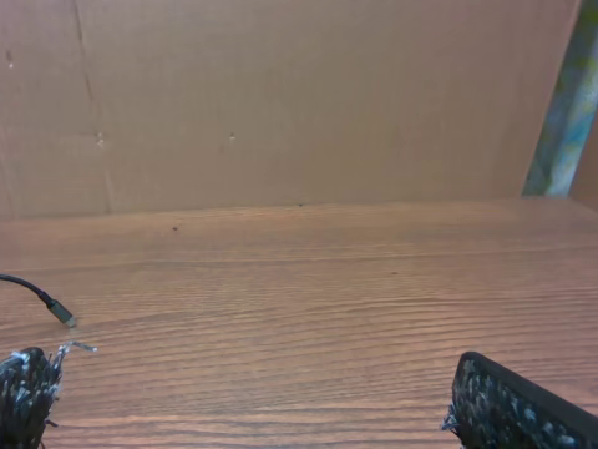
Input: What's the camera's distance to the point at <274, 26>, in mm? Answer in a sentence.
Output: The depth of the point at <274, 26> is 536 mm.
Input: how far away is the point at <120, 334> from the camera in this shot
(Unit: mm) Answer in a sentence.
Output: Looking through the camera, the point at <120, 334> is about 364 mm away.
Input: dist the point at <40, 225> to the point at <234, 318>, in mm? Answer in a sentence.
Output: Going straight from the point at <40, 225> to the point at <234, 318> covers 373 mm.
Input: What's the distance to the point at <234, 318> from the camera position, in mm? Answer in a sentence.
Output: From where the picture was taken, the point at <234, 318> is about 392 mm away.
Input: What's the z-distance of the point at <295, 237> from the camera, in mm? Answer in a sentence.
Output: Relative to the camera, the point at <295, 237> sits at a depth of 548 mm.
